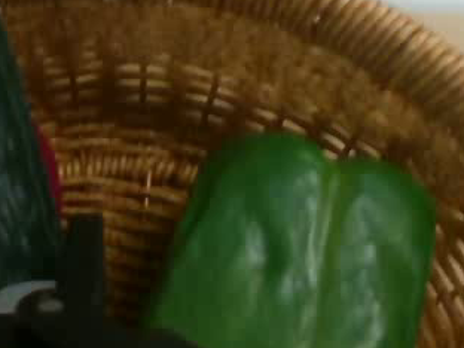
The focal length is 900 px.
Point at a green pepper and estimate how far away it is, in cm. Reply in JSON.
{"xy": [296, 272], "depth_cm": 21.1}
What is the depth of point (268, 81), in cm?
26.0
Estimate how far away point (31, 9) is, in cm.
25.9
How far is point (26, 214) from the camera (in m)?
0.20
